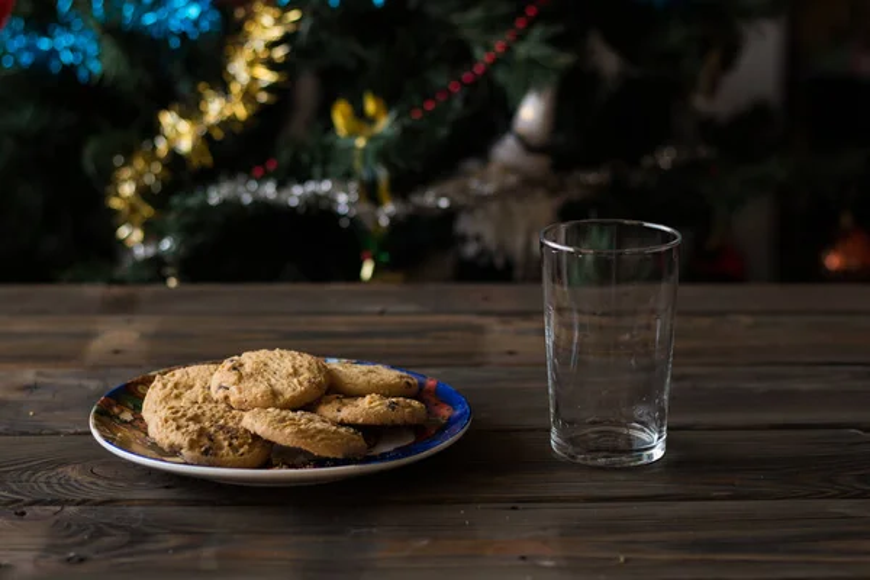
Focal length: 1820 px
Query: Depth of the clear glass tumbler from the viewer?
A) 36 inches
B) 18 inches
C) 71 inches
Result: A
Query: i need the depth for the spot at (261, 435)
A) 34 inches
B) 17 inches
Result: A
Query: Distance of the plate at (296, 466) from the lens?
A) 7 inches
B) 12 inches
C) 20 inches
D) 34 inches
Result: D
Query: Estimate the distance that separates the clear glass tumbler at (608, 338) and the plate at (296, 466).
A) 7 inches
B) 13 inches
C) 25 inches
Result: A
